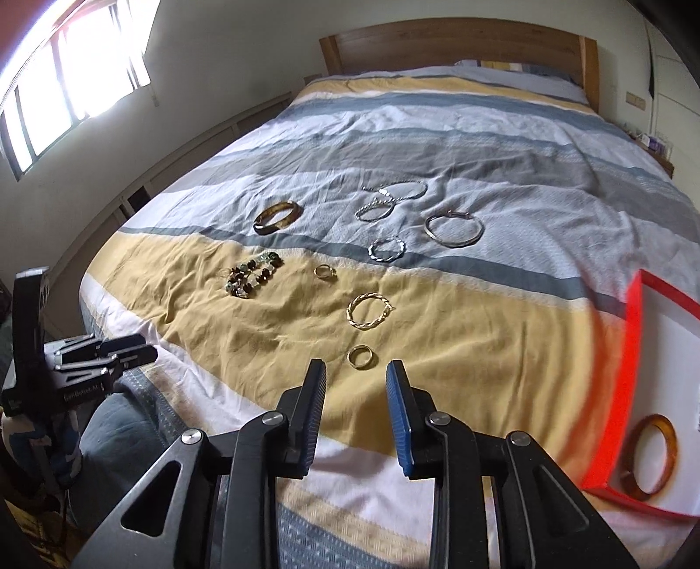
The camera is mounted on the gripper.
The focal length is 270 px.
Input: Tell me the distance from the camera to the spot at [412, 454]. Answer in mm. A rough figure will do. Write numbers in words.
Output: sixty-six millimetres
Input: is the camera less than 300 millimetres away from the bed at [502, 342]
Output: yes
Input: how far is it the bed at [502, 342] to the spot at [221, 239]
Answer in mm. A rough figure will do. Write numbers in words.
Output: four hundred five millimetres
